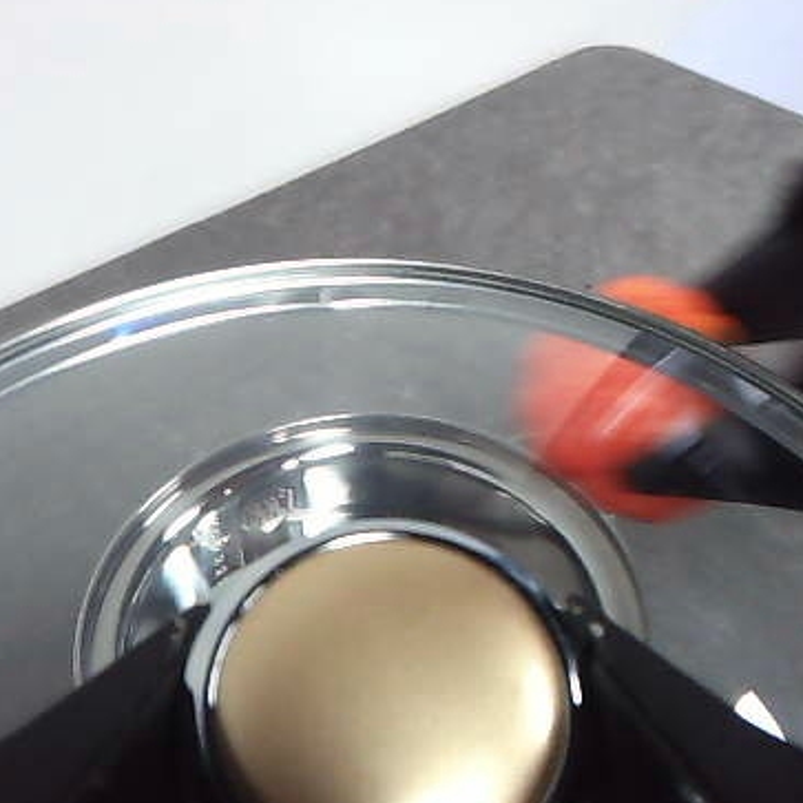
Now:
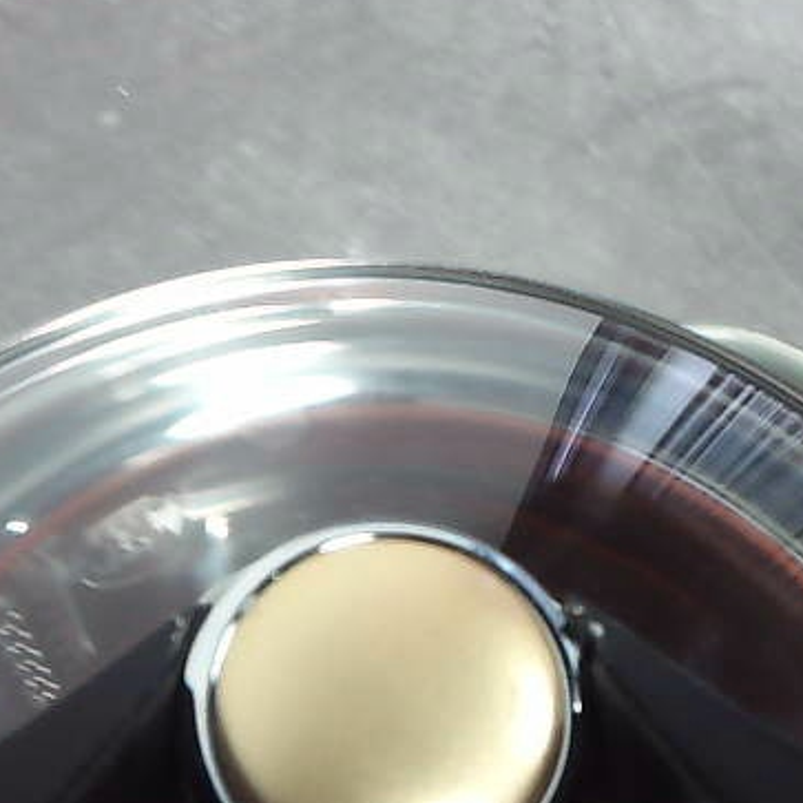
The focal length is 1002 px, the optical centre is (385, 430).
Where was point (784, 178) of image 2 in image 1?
hidden
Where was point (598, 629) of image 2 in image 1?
on the gripper
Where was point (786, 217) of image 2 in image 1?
hidden
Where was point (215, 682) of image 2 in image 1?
moved
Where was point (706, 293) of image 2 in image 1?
hidden
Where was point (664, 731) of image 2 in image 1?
on the gripper
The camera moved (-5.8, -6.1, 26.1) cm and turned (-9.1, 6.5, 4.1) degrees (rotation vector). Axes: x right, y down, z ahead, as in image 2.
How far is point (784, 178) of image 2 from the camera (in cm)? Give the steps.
Match in image 1: hidden, so can't triangulate
Depth ≈ 48.0 cm
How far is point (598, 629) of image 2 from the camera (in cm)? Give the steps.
Match in image 1: it moves with the camera, so can't triangulate
Depth ≈ 11.9 cm
